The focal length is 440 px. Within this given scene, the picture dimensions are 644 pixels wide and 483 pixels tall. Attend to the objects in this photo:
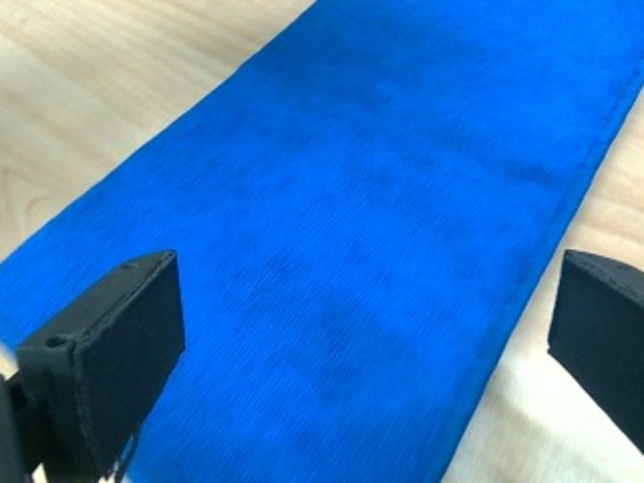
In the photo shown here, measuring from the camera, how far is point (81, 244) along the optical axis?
0.17 metres

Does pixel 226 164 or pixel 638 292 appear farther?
pixel 226 164

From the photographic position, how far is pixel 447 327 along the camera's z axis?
13.3cm

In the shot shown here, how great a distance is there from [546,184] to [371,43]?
108 mm

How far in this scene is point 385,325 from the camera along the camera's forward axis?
0.14 meters

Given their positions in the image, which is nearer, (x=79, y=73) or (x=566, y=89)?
(x=566, y=89)

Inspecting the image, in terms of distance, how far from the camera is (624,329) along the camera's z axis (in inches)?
2.82

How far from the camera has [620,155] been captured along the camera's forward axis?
0.16m

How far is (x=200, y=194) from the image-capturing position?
0.17 meters

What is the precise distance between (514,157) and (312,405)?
114 millimetres

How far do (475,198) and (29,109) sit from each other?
0.737 feet

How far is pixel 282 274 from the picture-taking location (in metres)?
0.15

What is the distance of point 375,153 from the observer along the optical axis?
17.3 centimetres

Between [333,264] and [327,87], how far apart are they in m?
0.09

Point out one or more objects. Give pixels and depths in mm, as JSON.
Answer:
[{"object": "flat cloth", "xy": [357, 202], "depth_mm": 162}]

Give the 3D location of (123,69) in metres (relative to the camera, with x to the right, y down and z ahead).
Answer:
(-0.106, -0.092, 0.234)

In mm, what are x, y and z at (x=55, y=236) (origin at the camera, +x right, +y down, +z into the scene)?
(-104, -2, 172)
